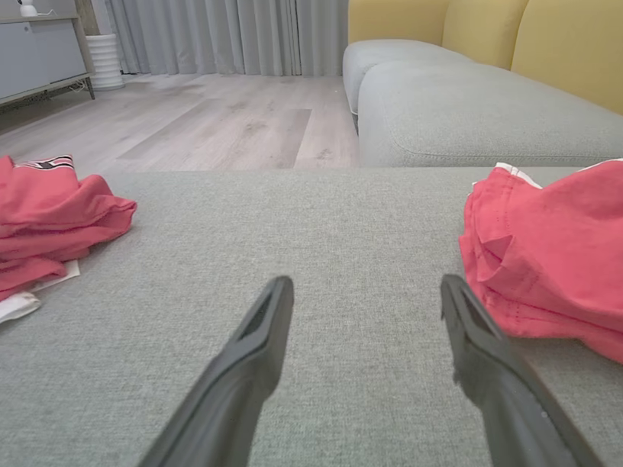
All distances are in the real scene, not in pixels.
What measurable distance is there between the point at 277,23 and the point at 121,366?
371.6cm

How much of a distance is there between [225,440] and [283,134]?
1898mm

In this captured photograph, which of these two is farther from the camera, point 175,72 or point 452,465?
point 175,72

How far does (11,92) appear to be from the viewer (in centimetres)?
205.3

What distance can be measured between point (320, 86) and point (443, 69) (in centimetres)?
204.8

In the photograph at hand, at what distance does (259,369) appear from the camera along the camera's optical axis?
79mm

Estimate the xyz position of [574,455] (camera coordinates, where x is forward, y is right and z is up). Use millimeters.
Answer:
(50, 41, -34)

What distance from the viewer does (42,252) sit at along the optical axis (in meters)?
0.257

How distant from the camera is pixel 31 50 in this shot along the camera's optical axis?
7.131 feet

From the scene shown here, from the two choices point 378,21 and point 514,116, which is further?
point 378,21

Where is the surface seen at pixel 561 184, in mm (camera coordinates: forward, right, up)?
(218, 158, 32)

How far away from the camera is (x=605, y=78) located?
0.873m

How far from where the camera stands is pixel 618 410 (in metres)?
0.142

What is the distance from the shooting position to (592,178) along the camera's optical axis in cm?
21.7

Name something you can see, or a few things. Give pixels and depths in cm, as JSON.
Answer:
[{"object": "curtains", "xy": [221, 11], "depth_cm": 340.3}]

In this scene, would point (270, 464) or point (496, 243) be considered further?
point (496, 243)

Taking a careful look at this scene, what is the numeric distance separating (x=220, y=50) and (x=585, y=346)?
3.888 m

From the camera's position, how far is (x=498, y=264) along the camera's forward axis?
186 mm
